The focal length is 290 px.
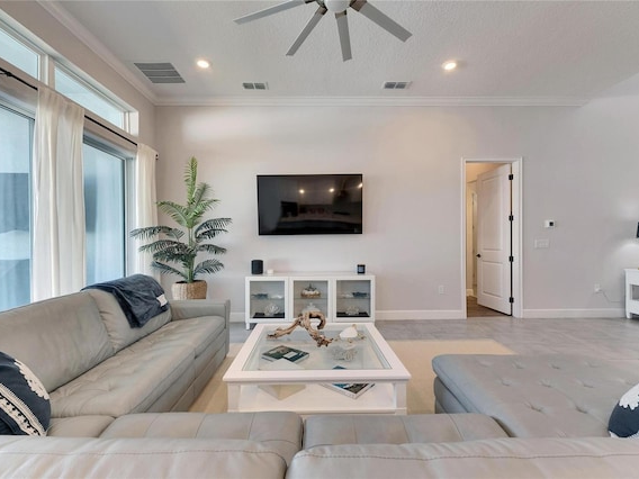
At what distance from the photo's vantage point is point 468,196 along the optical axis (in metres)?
5.90

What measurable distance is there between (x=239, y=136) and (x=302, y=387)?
3285 mm

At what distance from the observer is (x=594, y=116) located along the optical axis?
13.2 feet

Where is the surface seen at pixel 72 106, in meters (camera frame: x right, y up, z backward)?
(-2.03, 1.09, -2.31)

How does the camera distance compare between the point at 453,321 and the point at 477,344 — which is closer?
the point at 477,344

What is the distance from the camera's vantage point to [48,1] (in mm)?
2190

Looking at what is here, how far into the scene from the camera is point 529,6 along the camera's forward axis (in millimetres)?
2350

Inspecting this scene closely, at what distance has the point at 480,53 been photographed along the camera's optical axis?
116 inches

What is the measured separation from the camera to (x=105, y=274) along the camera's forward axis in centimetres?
311

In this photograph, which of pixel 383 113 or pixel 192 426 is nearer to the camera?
pixel 192 426

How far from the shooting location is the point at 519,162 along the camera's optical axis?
4.03 meters

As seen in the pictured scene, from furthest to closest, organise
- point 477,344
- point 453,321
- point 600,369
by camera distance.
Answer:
point 453,321 → point 477,344 → point 600,369

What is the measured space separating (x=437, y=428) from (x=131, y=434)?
1120 millimetres

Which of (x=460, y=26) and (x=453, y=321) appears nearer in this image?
(x=460, y=26)

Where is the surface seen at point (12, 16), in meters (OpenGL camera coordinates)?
(-2.15, 1.56, -1.96)

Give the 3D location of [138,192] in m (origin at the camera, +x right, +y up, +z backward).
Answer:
(-2.17, 0.56, -3.39)

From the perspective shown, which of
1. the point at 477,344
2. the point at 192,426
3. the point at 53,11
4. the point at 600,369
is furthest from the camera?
the point at 477,344

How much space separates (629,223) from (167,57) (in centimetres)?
621

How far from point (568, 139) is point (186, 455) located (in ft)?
17.7

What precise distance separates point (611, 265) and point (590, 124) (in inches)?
78.1

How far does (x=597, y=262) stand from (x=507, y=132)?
220 centimetres

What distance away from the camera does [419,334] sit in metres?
3.39

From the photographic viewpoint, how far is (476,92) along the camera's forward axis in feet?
12.4
